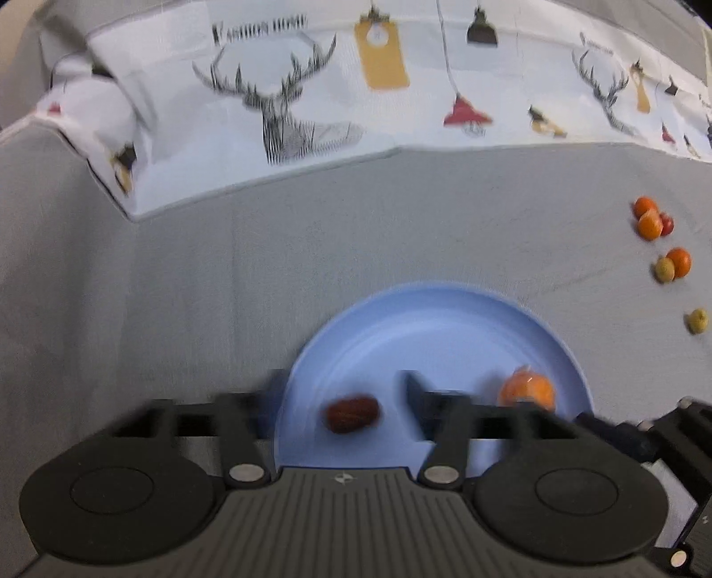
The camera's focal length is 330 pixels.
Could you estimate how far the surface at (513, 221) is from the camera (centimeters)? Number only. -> 28.4
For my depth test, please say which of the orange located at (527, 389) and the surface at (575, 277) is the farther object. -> surface at (575, 277)
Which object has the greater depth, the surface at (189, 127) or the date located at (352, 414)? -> surface at (189, 127)
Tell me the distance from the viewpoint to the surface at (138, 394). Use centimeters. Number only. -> 20.4
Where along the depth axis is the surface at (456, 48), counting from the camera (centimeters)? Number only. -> 35.8
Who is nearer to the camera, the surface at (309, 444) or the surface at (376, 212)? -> surface at (309, 444)
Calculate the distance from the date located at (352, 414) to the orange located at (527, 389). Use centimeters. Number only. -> 10.3
